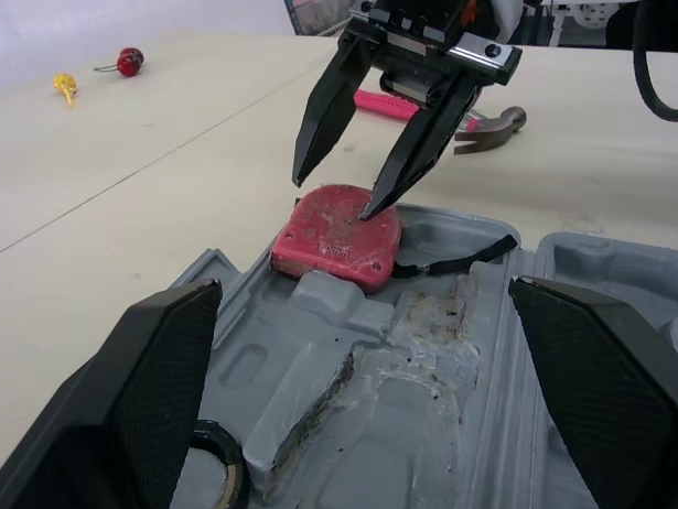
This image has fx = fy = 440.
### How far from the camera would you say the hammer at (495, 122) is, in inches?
Estimated at 13.2 in.

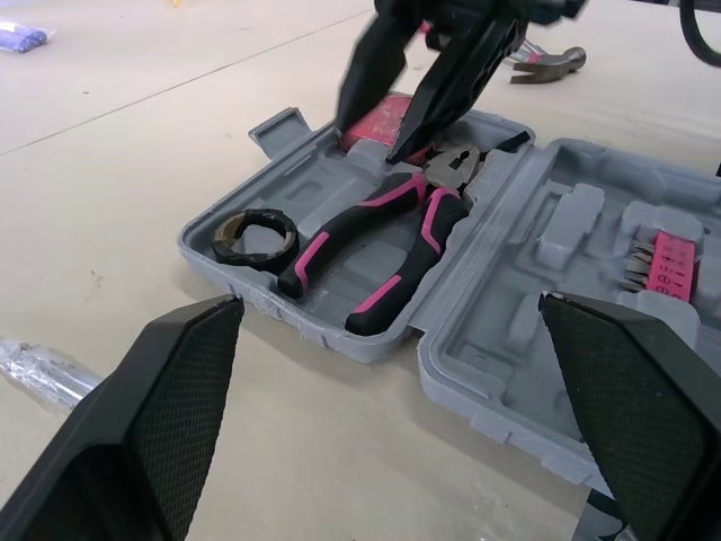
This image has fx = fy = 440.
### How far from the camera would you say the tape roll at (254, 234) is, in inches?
Estimated at 8.6 in.

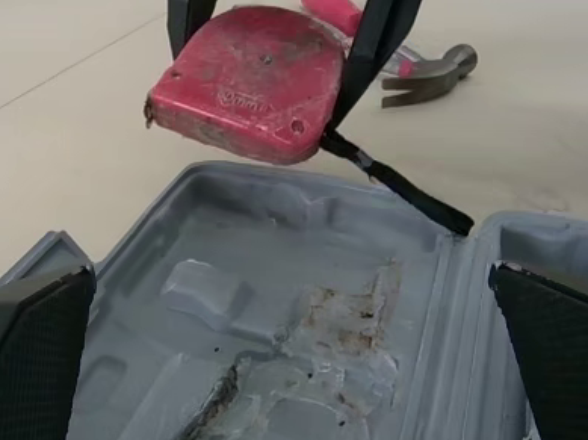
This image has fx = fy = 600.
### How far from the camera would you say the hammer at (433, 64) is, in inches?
Estimated at 14.2 in.

